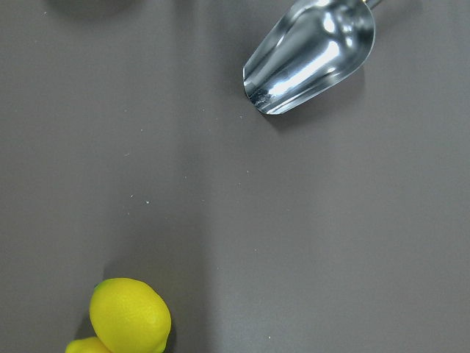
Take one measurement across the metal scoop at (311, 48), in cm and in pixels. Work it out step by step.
Physical span: about 9.3 cm
Edge pixels: (280, 20), (345, 78)
Span in pixels = sqrt((345 - 280)^2 + (78 - 20)^2) = 87 px
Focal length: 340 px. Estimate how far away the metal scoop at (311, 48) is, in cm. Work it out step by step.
Depth = focal length * physical span / span in pixels = 340 * 9.3 / 87 = 36.3 cm
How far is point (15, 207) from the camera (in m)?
0.39
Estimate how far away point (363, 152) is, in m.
0.38
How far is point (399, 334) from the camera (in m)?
0.36
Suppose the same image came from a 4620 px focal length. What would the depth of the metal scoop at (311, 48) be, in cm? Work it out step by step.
Depth = focal length * physical span / span in pixels = 4620 * 9.3 / 87 = 493.9 cm
